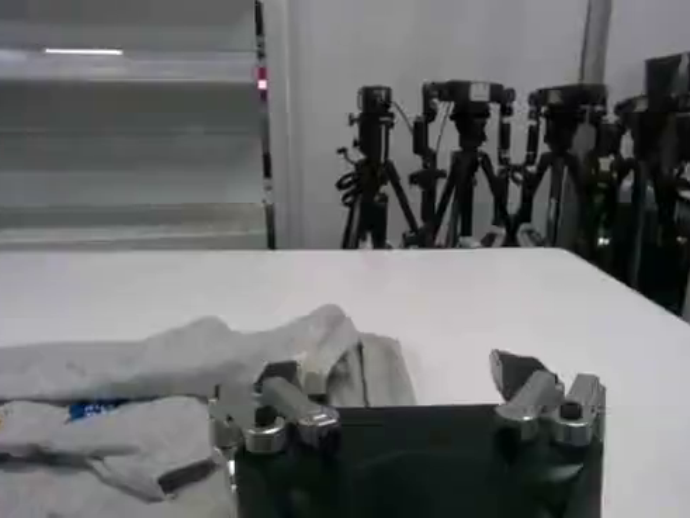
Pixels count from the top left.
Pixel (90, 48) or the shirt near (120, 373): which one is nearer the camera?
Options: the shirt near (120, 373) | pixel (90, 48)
the shirt near (120, 373)

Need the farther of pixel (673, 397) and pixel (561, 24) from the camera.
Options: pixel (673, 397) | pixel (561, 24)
pixel (561, 24)

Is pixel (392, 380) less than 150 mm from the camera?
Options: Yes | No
No

